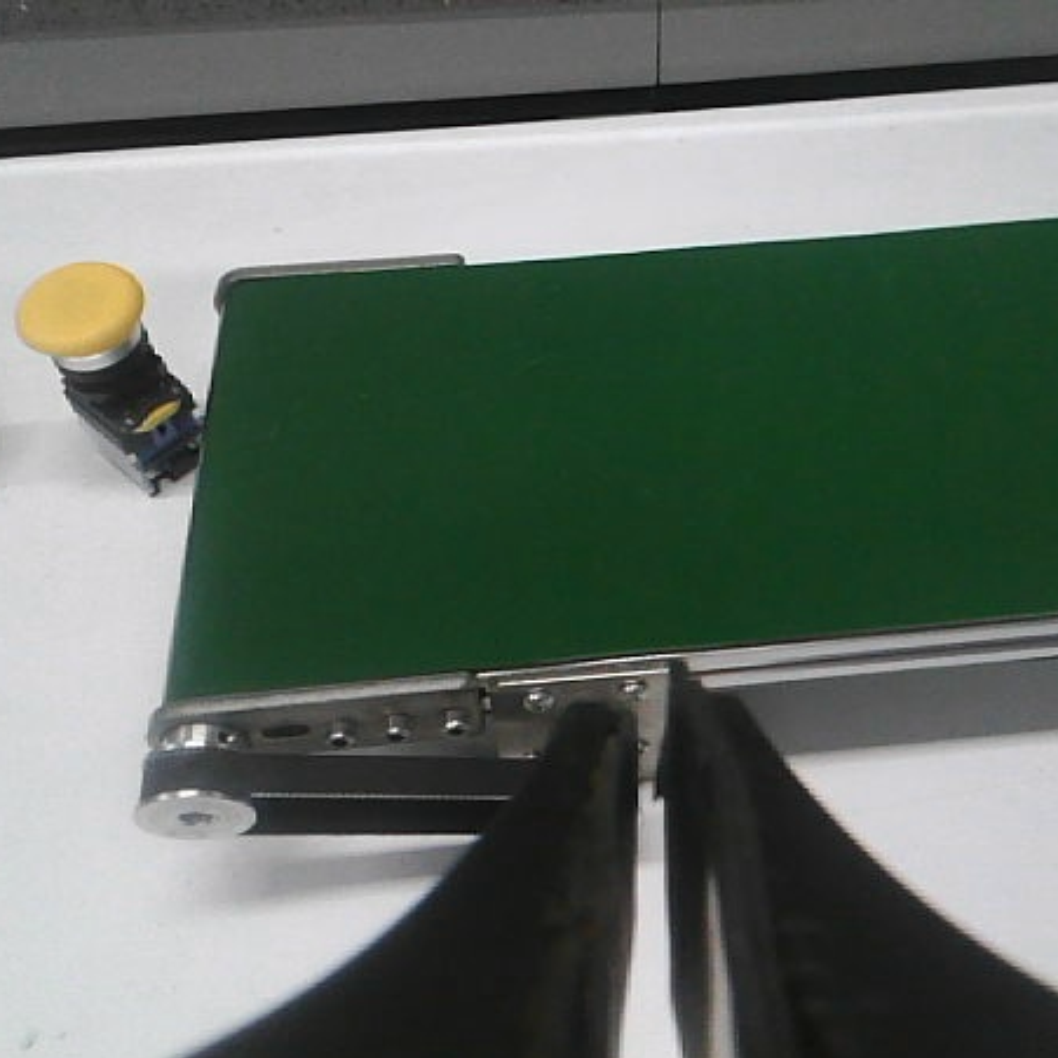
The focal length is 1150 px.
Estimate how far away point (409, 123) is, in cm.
53.3
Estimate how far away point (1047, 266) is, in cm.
37.9
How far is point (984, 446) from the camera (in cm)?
33.5
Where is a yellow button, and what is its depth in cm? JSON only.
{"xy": [85, 306], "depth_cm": 35.9}
